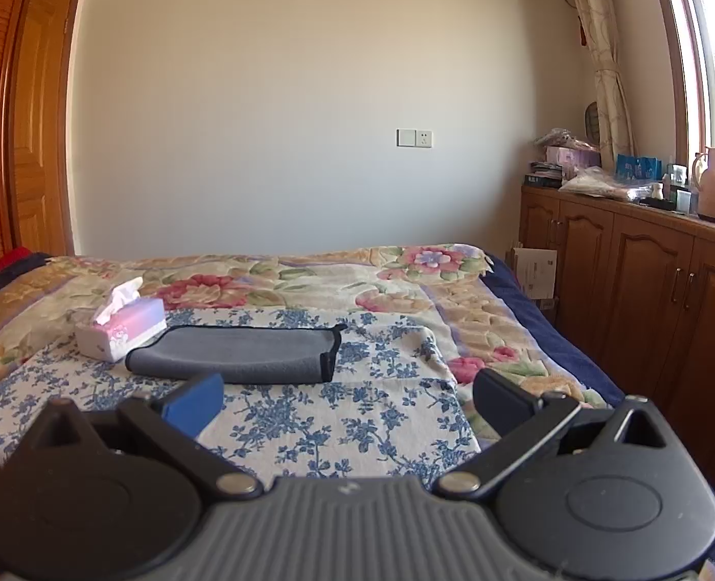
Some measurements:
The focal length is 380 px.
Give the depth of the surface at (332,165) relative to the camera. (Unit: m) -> 1.73m.
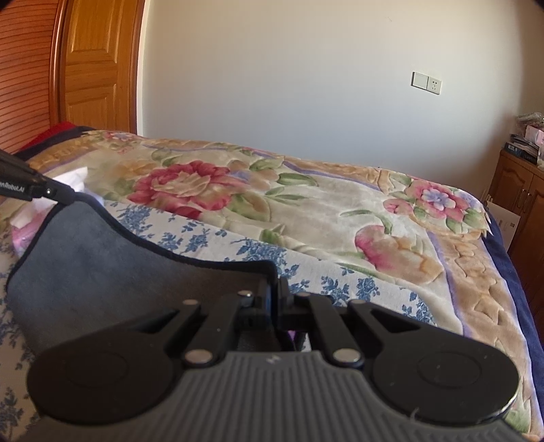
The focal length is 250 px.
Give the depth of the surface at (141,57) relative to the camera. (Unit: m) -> 1.38m.
